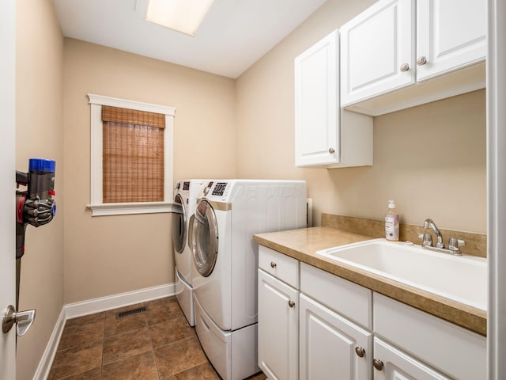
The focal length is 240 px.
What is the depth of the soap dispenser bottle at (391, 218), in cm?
139.2
